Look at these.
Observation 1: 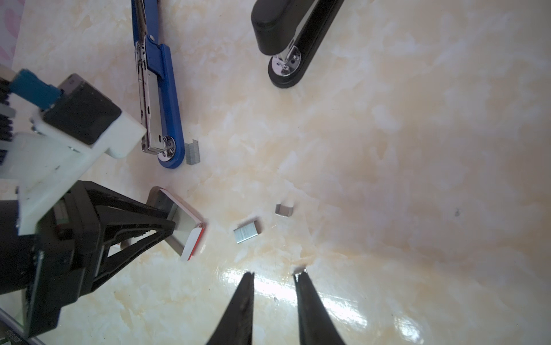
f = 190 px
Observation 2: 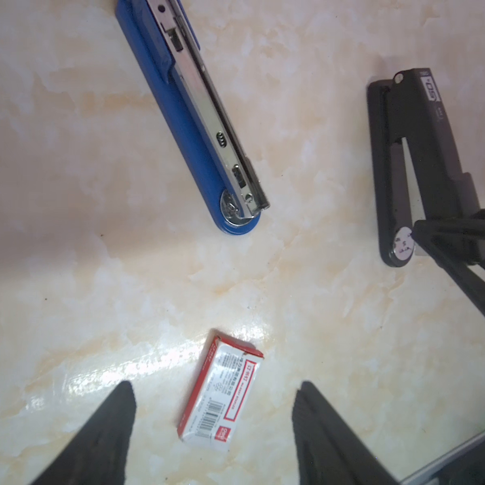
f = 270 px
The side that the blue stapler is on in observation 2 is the left.
